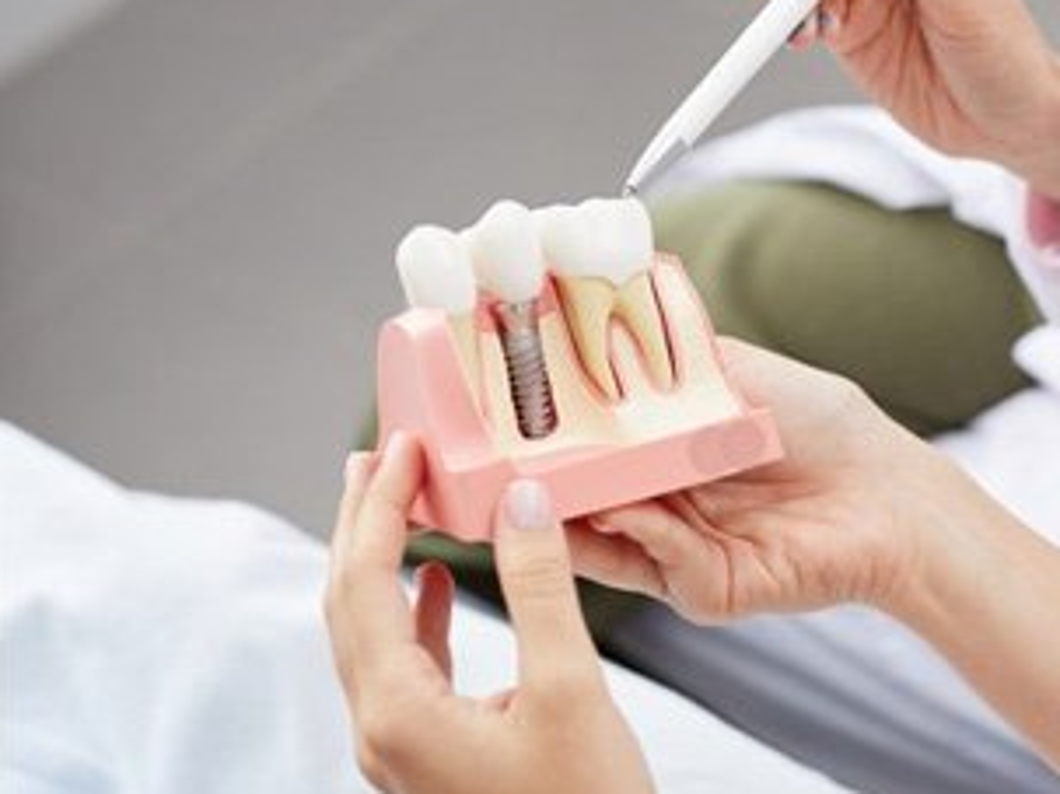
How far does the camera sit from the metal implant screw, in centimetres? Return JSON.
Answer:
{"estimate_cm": 111.4}
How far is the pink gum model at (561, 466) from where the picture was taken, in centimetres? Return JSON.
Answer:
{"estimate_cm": 109.2}
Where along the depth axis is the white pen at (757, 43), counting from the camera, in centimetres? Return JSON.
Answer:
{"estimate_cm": 115.7}
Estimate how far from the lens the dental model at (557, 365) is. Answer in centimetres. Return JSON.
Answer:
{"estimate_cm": 112.4}
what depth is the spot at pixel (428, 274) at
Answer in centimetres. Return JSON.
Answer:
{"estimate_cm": 108.8}
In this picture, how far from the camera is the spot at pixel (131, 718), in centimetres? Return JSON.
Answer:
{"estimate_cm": 127.8}
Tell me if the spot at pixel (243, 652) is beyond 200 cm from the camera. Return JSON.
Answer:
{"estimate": false}
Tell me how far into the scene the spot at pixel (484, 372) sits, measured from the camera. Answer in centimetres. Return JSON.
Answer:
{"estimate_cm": 110.9}
